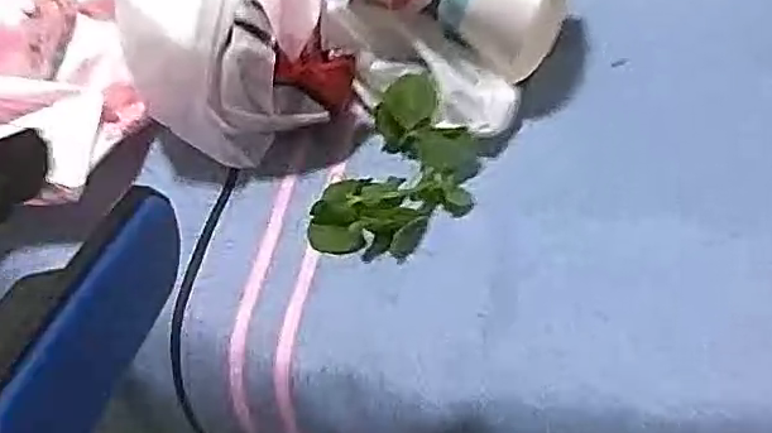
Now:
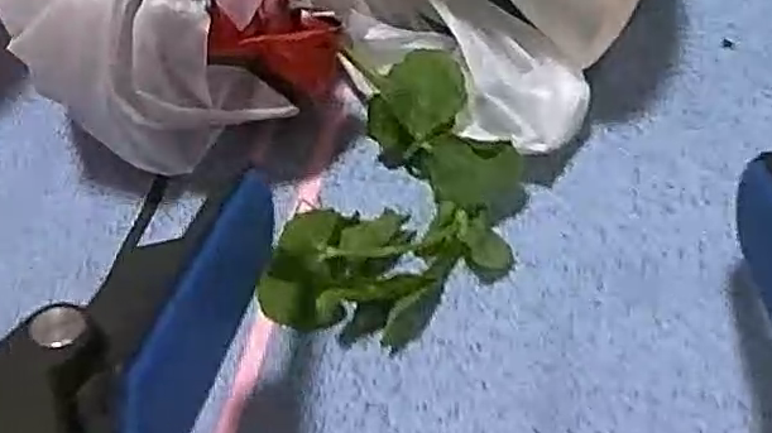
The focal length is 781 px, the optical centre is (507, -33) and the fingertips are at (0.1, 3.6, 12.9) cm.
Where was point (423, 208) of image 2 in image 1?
[413, 174]
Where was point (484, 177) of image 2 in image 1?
[451, 151]
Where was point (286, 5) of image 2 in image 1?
[319, 47]
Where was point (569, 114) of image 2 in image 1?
[504, 110]
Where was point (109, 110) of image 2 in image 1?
[205, 121]
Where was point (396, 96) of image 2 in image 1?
[392, 104]
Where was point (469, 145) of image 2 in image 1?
[441, 132]
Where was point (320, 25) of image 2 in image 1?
[342, 59]
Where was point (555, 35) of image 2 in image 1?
[493, 61]
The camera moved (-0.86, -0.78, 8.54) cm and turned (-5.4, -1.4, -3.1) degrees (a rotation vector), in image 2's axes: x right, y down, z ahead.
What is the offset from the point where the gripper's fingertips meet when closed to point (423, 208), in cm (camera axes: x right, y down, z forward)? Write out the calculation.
Same point in image 1: (413, 174)
Lens distortion: small
Corrected for the turn = (413, 174) rotated by (5.4, 1.4, 3.1) degrees = (425, 92)
Disparity in y = 92 - 208 = -116 px
Pixels from centre = 92 - (-33) = 125 px
Depth = (focal length * move down - pixels from centre * move ahead) / disparity = (781 * (-0.78) - 125 * 8.54) / (-116) = (-609.18 - 1067.5) / (-116) = -1676.68 / (-116) = 14.5 cm
Right of the camera ~ -1.6 cm
Down from the camera ~ 4.7 cm
Offset = (right, down, depth) - fingertips = (-1.6, 4.7, 14.5) - (0.1, 3.6, 12.9) = (-1.7, 1.1, 1.6) cm
Would closing now pinch that exact spot? maybe
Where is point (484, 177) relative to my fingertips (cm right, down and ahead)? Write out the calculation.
Same point in image 1: (451, 151)
Lens distortion: small
Corrected for the turn = (451, 151) rotated by (5.4, 1.4, 3.1) degrees = (463, 72)
Disparity in y = 72 - 177 = -105 px
Pixels from centre = 72 - (-33) = 105 px
Depth = (focal length * move down - pixels from centre * move ahead) / disparity = (781 * (-0.78) - 105 * 8.54) / (-105) = (-609.18 - 896.7) / (-105) = -1505.88 / (-105) = 14.3 cm
Right of the camera = (x - centre x) * depth / focal length = (484 - 507) * 14.3 / 781 = -0.4 cm
Down from the camera = (y - centre y) * depth / focal length = (177 - (-33)) * 14.3 / 781 = 3.8 cm
Offset = (right, down, depth) - fingertips = (-0.4, 3.8, 14.3) - (0.1, 3.6, 12.9) = (-0.5, 0.2, 1.4) cm
Would closing now pinch that exact spot? maybe
